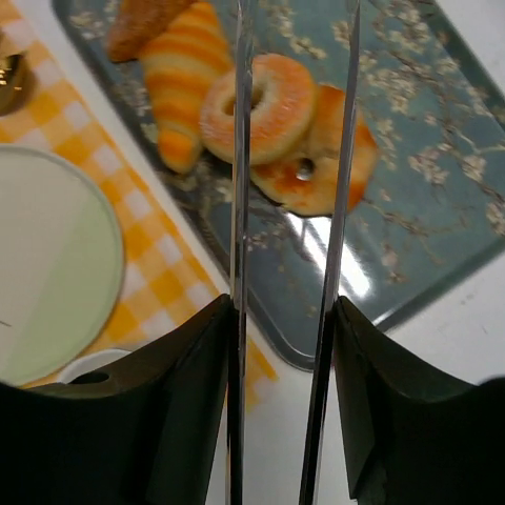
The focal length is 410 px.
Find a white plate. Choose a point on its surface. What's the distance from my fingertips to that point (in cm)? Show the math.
Where the fingertips would meet: pixel (283, 304), depth ≈ 14.9 cm
White plate: pixel (27, 263), depth ≈ 35.7 cm
Forward = object depth − fingertip depth = 35.7 − 14.9 = 20.8 cm
Right of the fingertips ≈ -23.3 cm
Down from the fingertips ≈ -1.2 cm
Total distance = √(forward² + right² + down²) = √(20.8² + (-23.3)² + (-1.2)²) = 31.3 cm
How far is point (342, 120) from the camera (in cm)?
33.7
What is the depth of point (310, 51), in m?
0.39
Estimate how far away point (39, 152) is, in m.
0.36
